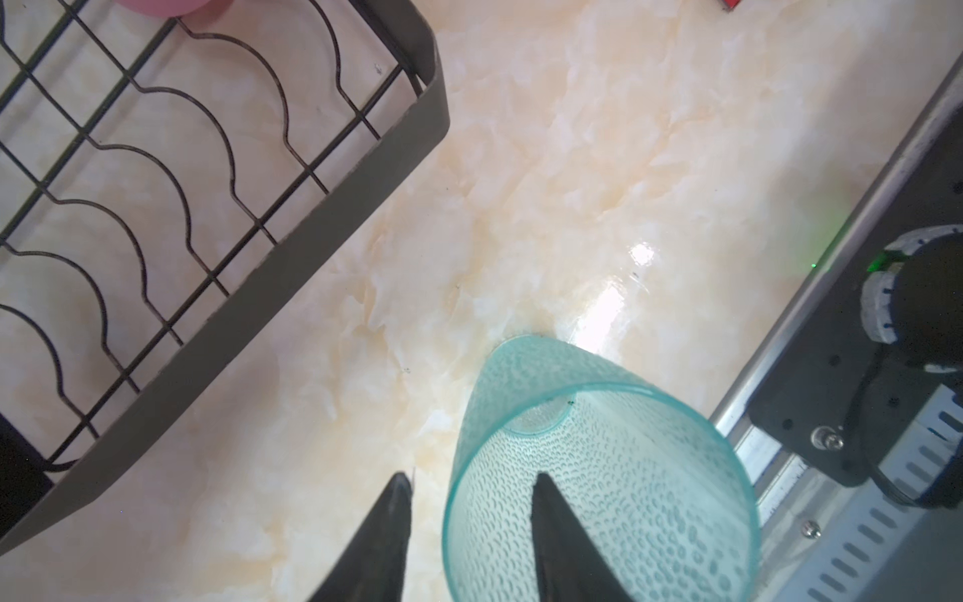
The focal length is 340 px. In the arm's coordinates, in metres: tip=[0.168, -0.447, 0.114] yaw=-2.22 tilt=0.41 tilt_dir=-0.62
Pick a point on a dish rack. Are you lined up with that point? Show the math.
Dish rack: at (158, 335)
Where the gripper would land: (472, 380)
Error right in the picture ≈ -0.165 m
Error up in the picture ≈ 0.029 m
Picture right, in the arm's axes = (cos(yaw), sin(yaw)) = (cos(-2.22), sin(-2.22)) = (-0.605, -0.797)
Picture up, in the arm's axes = (-sin(yaw), cos(yaw)) = (0.797, -0.605)
Move = error right * picture right + error up * picture up = -0.165 * (-0.605, -0.797) + 0.029 * (0.797, -0.605) = (0.123, 0.114) m
Goal = tip + move = (0.168, -0.447) + (0.123, 0.114) = (0.291, -0.333) m
Length of the move = sqrt(0.123^2 + 0.114^2) = 0.168 m
Lined up (within 0.02 m)? 0.168 >= 0.02, so no
